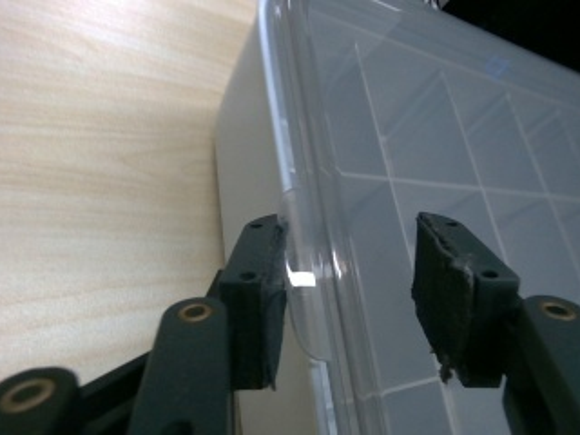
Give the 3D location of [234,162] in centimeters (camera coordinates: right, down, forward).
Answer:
(-2.3, -2.3, 16.9)

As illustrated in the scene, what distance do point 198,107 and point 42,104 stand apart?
0.223ft

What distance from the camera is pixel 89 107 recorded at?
0.605 feet

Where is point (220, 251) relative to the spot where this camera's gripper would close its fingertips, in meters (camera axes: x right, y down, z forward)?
(-0.050, 0.008, 0.073)

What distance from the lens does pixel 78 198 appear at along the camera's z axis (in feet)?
0.550

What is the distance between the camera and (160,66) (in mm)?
210

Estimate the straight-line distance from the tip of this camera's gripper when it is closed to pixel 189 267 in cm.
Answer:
9.0

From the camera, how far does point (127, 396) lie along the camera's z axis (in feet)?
0.215

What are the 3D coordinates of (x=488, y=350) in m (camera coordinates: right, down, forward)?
(0.038, 0.026, 0.072)

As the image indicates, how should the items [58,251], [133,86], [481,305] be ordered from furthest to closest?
[133,86] → [58,251] → [481,305]

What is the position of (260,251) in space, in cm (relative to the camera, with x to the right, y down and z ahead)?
(-0.6, 0.7, 8.3)

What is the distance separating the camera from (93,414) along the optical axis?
6.2 centimetres

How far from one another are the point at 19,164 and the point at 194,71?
9.7 centimetres

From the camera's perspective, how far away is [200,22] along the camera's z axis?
0.233 meters

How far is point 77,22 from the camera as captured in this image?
197 mm

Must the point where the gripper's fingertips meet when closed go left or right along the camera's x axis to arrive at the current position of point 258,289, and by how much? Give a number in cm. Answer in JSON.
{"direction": "left", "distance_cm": 2.4}

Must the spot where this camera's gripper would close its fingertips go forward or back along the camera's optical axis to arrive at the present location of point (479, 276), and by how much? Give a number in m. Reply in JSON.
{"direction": "back", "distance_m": 0.043}

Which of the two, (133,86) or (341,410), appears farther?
(133,86)

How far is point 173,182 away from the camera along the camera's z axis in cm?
18.8

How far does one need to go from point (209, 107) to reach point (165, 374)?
7.03 inches

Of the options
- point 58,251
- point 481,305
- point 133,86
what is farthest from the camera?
point 133,86

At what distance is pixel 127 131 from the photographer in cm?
18.8

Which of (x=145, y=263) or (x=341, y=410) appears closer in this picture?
(x=341, y=410)

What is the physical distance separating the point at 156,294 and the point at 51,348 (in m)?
0.039

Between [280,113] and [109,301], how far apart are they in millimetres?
107

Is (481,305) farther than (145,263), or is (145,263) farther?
(145,263)
